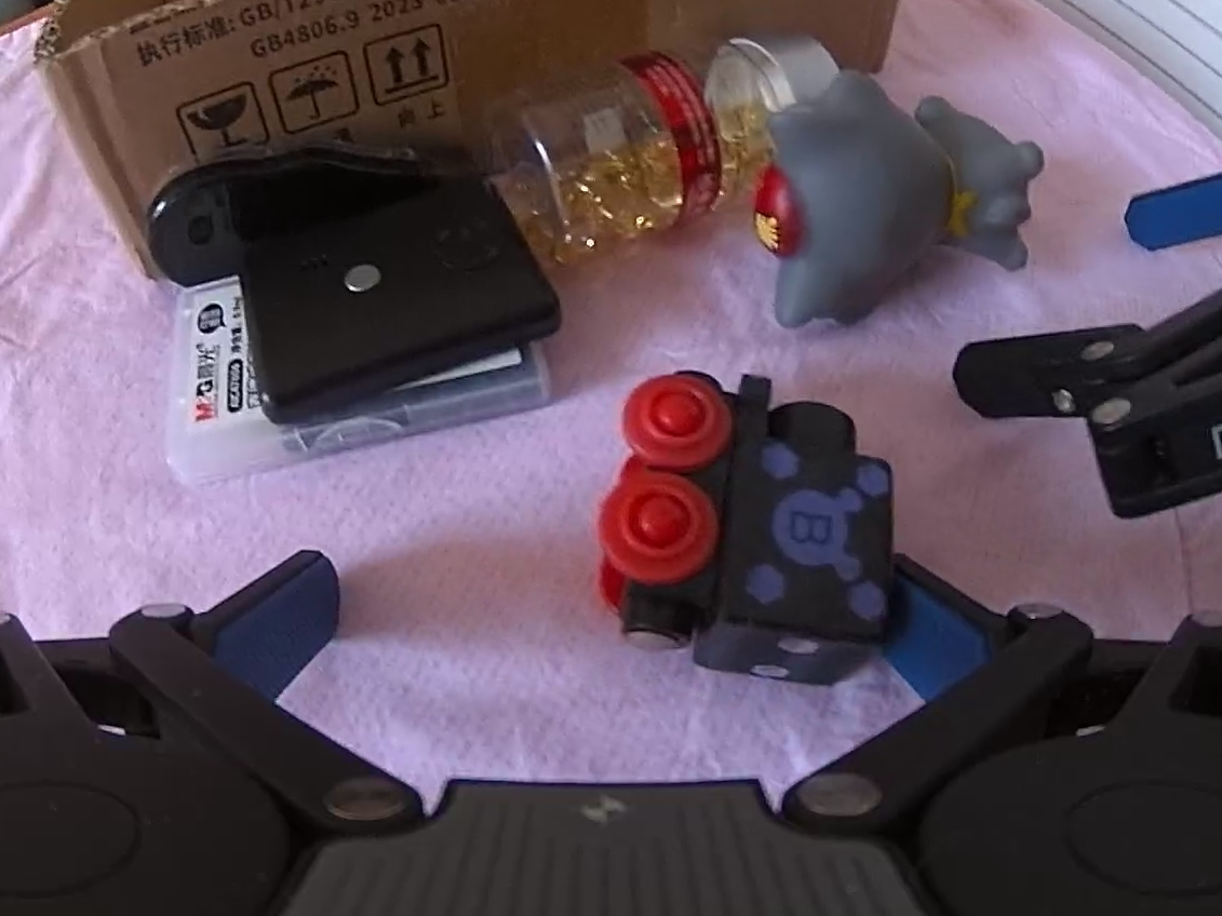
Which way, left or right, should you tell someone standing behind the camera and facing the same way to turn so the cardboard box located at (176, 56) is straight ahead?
Left.
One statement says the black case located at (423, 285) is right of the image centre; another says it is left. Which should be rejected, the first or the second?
The first.
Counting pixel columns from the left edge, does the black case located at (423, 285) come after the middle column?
No.
